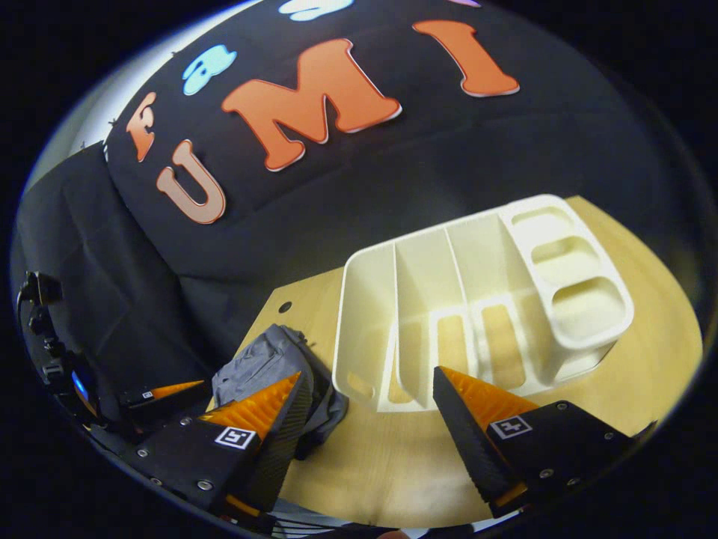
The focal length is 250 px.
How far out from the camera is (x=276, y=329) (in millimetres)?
559

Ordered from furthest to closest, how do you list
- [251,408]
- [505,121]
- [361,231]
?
[361,231] → [505,121] → [251,408]

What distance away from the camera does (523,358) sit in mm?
249

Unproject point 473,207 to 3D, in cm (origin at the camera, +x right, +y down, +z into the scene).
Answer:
(28.3, -17.5, 52.7)

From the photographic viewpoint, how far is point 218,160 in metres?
0.51

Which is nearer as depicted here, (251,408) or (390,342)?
(251,408)

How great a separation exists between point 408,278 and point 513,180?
391 millimetres

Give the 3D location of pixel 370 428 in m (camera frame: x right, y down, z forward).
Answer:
(0.018, 0.290, 0.306)

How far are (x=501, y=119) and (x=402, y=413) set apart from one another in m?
0.66

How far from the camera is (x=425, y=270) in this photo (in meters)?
0.36

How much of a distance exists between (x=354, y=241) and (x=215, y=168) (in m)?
0.48

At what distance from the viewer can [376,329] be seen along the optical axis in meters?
0.40

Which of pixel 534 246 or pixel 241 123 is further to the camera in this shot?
pixel 241 123

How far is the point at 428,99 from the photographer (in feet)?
1.16

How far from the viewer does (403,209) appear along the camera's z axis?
572 millimetres

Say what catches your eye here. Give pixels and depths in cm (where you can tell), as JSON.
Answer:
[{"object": "bookshelf", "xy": [479, 300], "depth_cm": 36.8}, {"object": "schoolbag", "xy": [262, 359]}]

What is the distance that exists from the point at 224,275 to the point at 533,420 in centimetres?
103.7

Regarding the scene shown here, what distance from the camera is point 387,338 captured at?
41.6 centimetres
